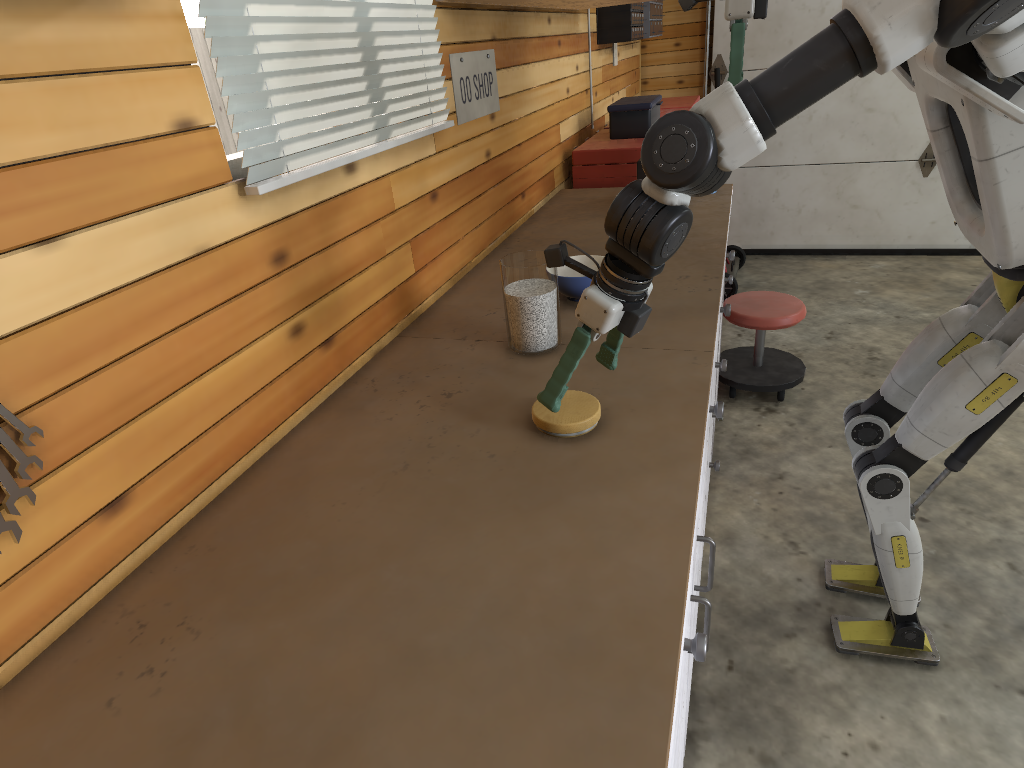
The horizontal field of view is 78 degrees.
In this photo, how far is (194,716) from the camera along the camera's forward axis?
55.9 cm

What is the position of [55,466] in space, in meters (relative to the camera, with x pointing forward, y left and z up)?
(0.644, 0.463, -0.084)

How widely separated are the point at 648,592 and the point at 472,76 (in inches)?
52.99

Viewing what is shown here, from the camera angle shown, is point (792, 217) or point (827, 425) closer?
point (827, 425)

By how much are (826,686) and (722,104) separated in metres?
1.418

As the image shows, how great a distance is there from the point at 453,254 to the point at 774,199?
3.243 metres

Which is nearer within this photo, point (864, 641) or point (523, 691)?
point (523, 691)

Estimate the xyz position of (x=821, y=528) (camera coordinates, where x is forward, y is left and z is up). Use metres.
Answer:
(1.947, -0.950, -0.443)

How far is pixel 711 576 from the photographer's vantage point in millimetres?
1141

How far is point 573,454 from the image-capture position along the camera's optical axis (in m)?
0.856

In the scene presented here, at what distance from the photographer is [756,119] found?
0.616 metres

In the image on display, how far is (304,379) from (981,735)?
1.574 metres

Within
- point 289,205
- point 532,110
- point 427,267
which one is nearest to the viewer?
point 289,205

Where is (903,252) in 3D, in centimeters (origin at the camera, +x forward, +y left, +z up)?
(396.2, -244.4, 82.1)

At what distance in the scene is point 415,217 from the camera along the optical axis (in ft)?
4.363

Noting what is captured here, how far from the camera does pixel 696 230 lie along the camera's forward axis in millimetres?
1736

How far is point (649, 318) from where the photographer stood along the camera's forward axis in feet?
4.056

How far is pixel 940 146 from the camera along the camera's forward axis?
1238 mm

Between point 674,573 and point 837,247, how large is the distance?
4075mm

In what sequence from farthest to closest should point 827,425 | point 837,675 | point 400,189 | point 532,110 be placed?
point 827,425, point 532,110, point 837,675, point 400,189

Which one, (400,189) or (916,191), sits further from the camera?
(916,191)

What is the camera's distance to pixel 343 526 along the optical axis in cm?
77.0

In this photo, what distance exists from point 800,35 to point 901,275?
58.75 inches
